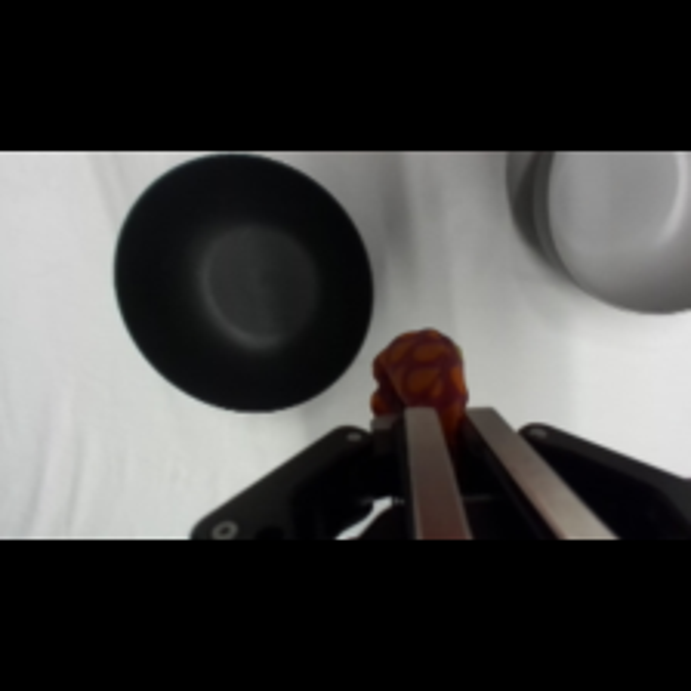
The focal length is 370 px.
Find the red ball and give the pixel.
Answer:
(421,374)

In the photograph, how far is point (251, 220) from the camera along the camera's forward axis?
29.8 cm

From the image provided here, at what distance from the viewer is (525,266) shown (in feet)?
1.03

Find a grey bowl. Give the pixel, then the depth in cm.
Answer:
(609, 223), 30.7 cm

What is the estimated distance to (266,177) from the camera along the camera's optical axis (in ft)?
0.82

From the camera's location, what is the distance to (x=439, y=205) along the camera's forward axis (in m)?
0.30

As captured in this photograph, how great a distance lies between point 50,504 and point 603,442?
0.54m

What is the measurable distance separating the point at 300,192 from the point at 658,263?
0.29 metres

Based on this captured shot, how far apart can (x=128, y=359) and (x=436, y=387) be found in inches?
11.92

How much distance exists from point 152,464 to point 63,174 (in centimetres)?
25.7

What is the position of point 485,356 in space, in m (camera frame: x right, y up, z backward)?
(0.125, -0.005, -0.335)

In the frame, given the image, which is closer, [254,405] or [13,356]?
[254,405]

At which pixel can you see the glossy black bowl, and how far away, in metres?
(242,282), 0.311 metres

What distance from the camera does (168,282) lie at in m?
0.29

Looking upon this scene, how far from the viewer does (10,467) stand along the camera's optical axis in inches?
13.88

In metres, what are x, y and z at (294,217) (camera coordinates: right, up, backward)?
(-0.041, 0.103, -0.290)

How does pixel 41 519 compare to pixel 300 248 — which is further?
pixel 41 519

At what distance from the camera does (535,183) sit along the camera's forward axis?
27.1cm

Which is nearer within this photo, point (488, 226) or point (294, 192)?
point (294, 192)

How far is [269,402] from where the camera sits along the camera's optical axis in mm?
285
